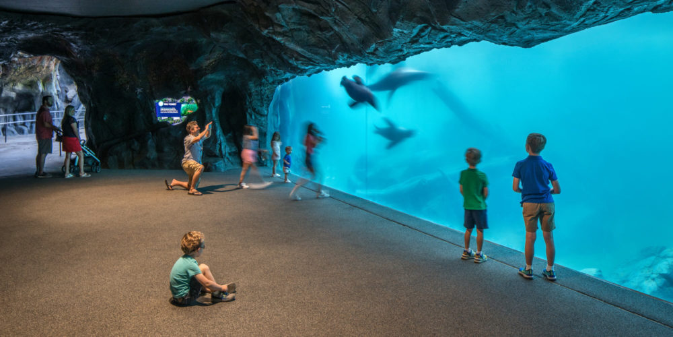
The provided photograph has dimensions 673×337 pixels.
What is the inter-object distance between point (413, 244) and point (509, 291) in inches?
64.0

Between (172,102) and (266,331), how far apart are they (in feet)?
36.9

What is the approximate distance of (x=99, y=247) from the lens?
191 inches

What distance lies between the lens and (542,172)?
3844 mm

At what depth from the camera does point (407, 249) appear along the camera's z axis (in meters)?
4.99

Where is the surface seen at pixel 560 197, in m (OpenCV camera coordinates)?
(5.05, 0.64, 8.57)

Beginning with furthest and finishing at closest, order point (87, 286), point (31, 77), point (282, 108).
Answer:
point (31, 77) > point (282, 108) > point (87, 286)

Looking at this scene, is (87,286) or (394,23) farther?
(394,23)

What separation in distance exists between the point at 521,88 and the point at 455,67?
164 centimetres

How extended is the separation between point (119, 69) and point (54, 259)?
9.51m

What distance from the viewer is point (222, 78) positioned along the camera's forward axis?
12.4 m

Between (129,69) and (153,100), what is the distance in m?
1.15

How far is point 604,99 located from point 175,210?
9.02 metres

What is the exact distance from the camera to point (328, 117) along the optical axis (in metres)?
15.3

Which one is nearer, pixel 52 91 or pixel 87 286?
pixel 87 286

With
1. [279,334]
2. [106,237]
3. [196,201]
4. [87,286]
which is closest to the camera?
[279,334]

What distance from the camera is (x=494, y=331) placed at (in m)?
2.96

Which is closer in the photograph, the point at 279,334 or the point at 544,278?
the point at 279,334

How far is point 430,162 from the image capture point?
10641mm

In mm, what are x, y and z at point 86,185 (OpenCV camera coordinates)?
(-5983, 395, 9117)

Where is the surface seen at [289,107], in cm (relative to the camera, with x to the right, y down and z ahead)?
(-222, -289, 1805)

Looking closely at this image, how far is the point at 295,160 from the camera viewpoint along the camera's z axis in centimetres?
1728

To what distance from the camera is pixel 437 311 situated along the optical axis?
3295 millimetres
